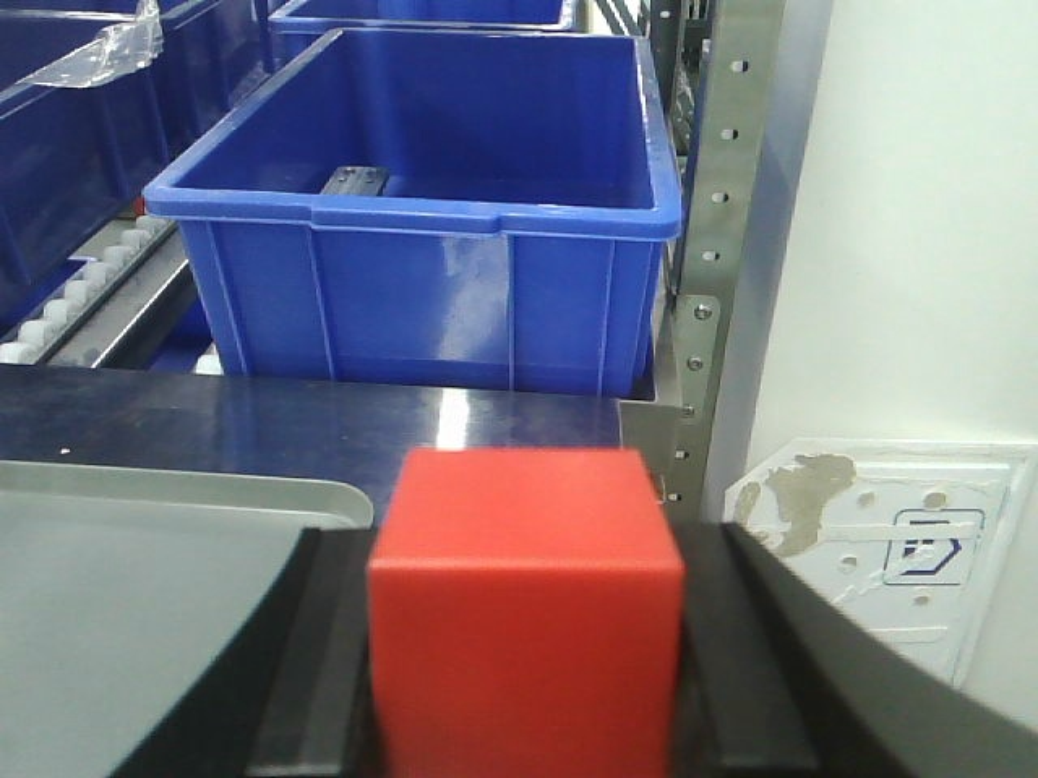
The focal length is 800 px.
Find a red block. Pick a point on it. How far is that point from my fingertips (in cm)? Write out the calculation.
Where the fingertips would meet: at (519, 563), depth ≈ 12.0 cm
Red block: at (523, 608), depth ≈ 8.1 cm
Forward = object depth - fingertip depth = 8.1 - 12.0 = -3.9 cm
Right of the fingertips ≈ 0.0 cm
Down from the fingertips ≈ -0.5 cm
Total distance = √(forward² + right² + down²) = √((-3.9)² + 0.0² + (-0.5)²) = 3.9 cm
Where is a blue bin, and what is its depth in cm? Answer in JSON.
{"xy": [430, 211], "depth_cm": 51.2}
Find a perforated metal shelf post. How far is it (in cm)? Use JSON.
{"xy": [722, 211], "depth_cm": 64.8}
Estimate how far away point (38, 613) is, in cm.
37.4
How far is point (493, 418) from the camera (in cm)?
54.7
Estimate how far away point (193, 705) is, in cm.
7.6
